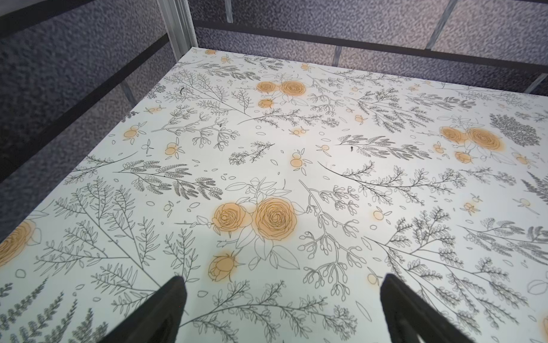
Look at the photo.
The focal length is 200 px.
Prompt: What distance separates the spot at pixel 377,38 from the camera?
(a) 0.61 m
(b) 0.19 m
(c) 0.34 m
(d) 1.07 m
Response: c

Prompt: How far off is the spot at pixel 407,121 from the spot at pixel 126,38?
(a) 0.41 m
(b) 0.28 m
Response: a

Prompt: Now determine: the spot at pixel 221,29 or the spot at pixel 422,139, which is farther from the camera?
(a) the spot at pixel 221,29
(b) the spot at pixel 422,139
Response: a

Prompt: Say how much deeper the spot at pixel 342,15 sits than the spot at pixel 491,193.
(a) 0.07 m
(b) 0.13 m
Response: b

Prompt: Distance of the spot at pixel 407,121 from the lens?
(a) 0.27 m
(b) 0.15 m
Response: a

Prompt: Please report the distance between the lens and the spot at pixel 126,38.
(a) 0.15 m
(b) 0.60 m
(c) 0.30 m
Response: c

